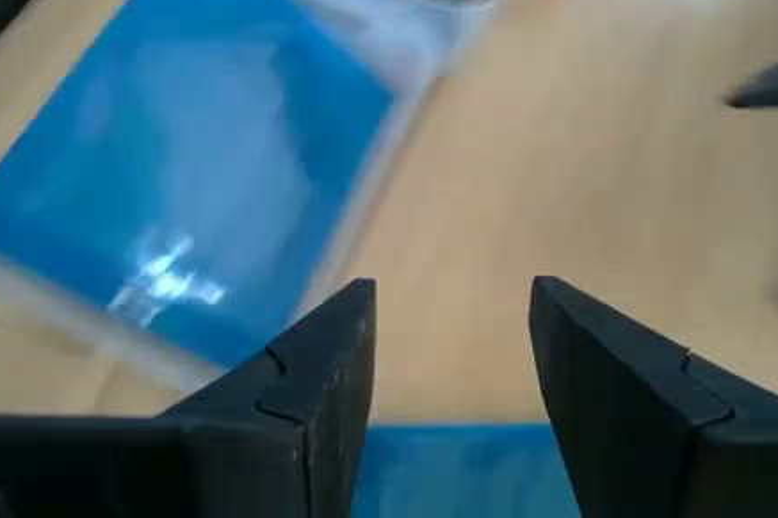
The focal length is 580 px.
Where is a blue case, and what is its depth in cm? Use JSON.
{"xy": [162, 196], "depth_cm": 24.1}
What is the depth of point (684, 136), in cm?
39.1
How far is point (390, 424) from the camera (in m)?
0.29
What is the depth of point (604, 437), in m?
0.07
